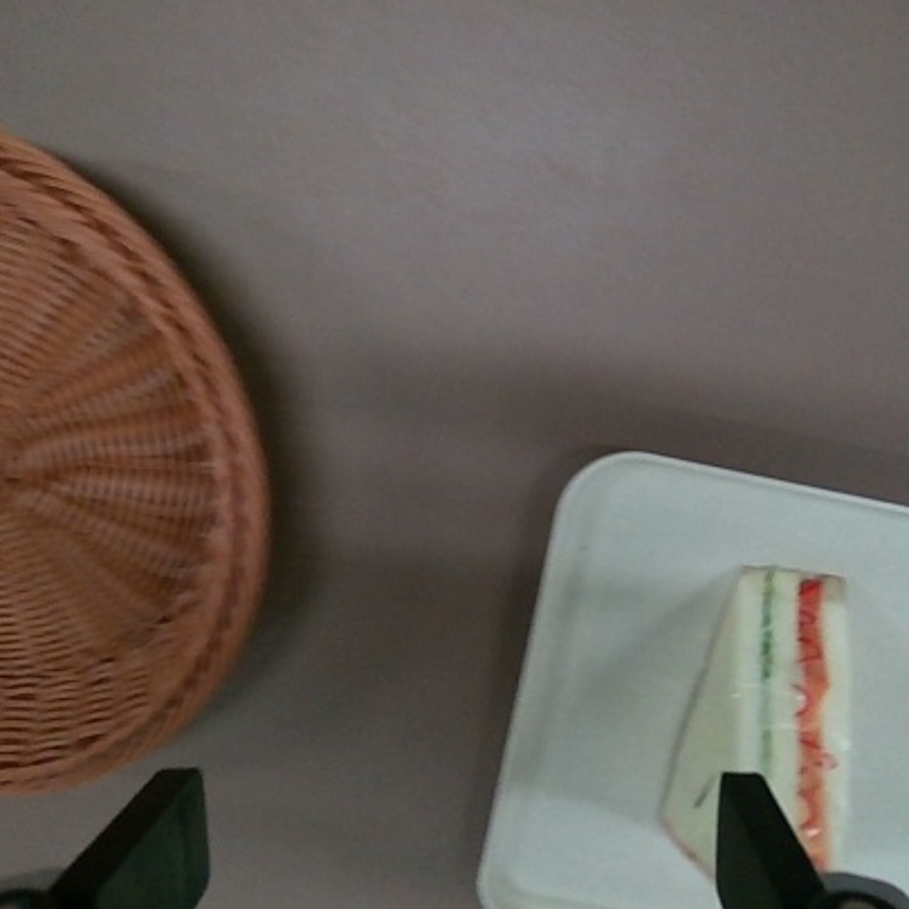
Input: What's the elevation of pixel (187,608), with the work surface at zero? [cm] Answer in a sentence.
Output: Pixel (187,608) is 2.1cm above the work surface.
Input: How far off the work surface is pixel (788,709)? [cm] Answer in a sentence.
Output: Relative to the work surface, the height of pixel (788,709) is 5.3cm.
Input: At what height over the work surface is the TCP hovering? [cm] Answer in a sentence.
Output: To bring its tips level with the work surface, the hand must descend 24.5cm.
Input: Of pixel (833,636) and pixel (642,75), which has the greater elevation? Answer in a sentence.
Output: The one that's higher is pixel (833,636).
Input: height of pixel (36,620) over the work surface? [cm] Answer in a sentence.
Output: Pixel (36,620) is 1.5cm above the work surface.
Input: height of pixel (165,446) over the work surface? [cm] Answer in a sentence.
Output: Pixel (165,446) is 1.6cm above the work surface.
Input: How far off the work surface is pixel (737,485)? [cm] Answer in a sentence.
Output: Pixel (737,485) is 0.0cm above the work surface.
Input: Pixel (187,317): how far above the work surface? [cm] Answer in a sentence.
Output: Pixel (187,317) is 6.1cm above the work surface.
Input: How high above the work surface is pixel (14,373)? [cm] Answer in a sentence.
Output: Measured up from the work surface, pixel (14,373) is at 1.7cm.
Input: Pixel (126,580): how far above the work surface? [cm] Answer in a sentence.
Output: Measured up from the work surface, pixel (126,580) is at 1.5cm.
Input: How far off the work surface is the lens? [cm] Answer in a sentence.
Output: The lens's height over the work surface is 38.7cm.
